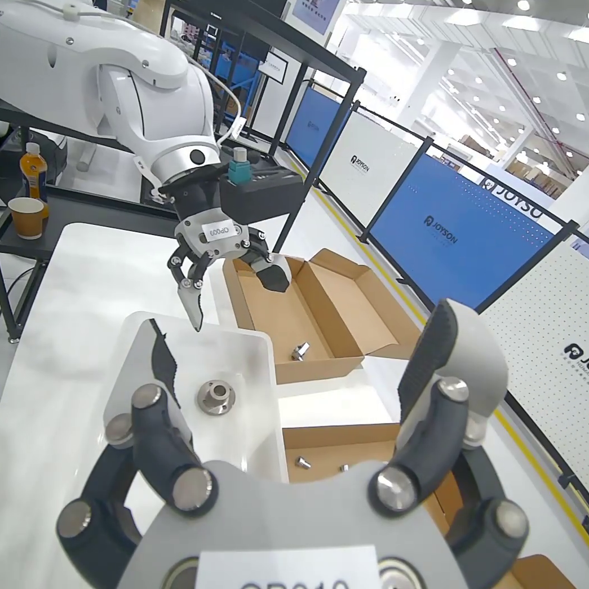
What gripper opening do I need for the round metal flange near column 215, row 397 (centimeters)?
approximately 5.3 centimeters
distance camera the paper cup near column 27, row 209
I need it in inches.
approximately 27.1 inches
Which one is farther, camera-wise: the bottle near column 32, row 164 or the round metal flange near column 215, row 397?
the bottle
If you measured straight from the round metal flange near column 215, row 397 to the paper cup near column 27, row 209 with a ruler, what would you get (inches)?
approximately 31.2 inches
